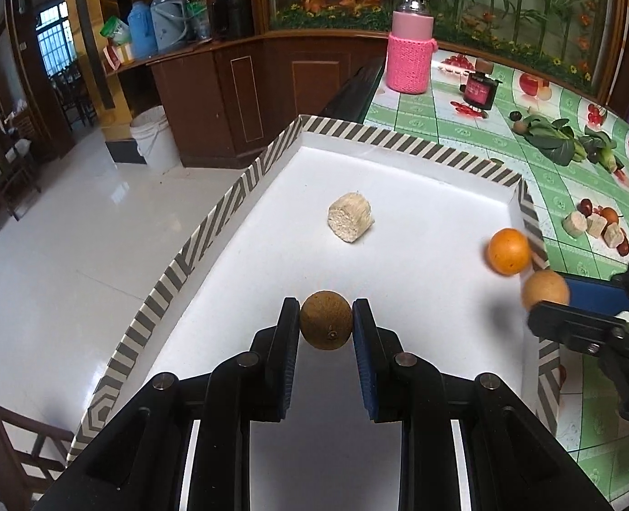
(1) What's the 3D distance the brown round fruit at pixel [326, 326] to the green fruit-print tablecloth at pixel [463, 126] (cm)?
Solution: 37.5cm
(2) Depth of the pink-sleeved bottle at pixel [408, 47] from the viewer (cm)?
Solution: 33.4cm
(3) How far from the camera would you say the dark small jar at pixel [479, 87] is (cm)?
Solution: 35.7cm
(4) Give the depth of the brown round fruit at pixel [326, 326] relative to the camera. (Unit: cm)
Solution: 11.3cm
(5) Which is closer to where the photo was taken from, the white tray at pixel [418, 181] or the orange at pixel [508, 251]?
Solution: The orange
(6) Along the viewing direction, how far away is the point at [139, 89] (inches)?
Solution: 52.6in
